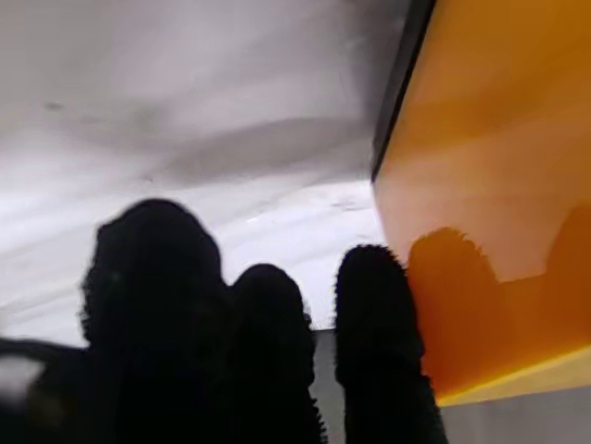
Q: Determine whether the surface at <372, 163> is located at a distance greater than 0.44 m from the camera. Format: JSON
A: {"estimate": false}
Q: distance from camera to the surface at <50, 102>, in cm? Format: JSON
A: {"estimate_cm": 14.1}
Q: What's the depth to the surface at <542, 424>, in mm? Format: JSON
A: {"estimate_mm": 416}
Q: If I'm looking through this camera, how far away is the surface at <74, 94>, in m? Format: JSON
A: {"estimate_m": 0.139}
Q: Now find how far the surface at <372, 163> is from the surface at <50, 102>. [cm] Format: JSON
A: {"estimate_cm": 9.7}
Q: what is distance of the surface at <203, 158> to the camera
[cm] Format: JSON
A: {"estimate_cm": 17.6}
